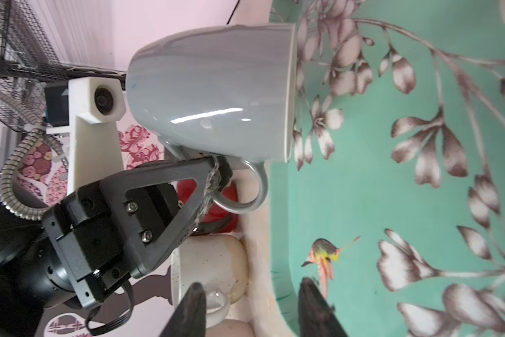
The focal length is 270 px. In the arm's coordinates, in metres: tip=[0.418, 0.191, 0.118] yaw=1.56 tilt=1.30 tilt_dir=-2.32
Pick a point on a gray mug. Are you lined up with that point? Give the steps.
Gray mug: pixel (210, 79)
Going straight down, the gripper lands at: (453, 276)
Offset right in the picture ≈ -0.043 m
Offset up in the picture ≈ 0.095 m
Picture right, in the arm's axes = (cos(yaw), sin(yaw)) = (cos(1.56), sin(1.56)) = (0.011, 1.000)
Picture up, in the arm's axes = (-sin(yaw), cos(yaw)) = (-1.000, 0.011)
Move = offset right × picture right + offset up × picture up = -0.043 × (0.011, 1.000) + 0.095 × (-1.000, 0.011) = (-0.095, -0.042) m
Goal = tip + move = (0.418, 0.191) + (-0.095, -0.042) = (0.323, 0.149) m
Distance to move = √((-0.095)² + (-0.042)²) = 0.104 m
Lined up (within 0.02 m)? 0.104 ≥ 0.02, so no
